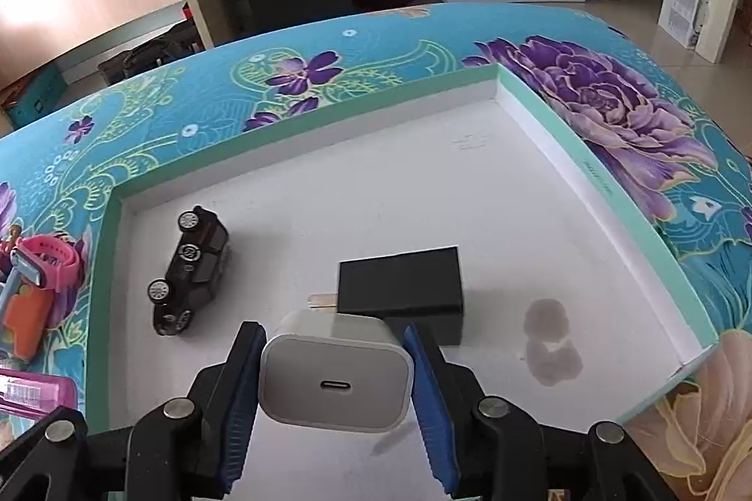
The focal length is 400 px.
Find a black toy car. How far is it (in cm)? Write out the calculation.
Location: (188, 286)
Endpoints: (168, 265), (217, 286)
Size in the image = sqrt((217 - 168)**2 + (286 - 265)**2) = 53 px
Real size ~ 2.8 cm
Distance = focal length * real size / size in the image = 400 * 2.8 / 53 = 21.1 cm
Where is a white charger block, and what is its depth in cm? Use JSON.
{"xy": [334, 372], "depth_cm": 10.0}
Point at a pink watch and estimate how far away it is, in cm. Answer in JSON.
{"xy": [45, 268], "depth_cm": 22.3}
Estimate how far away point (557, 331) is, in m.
0.168
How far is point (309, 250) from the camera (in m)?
0.226
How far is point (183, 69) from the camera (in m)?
0.382
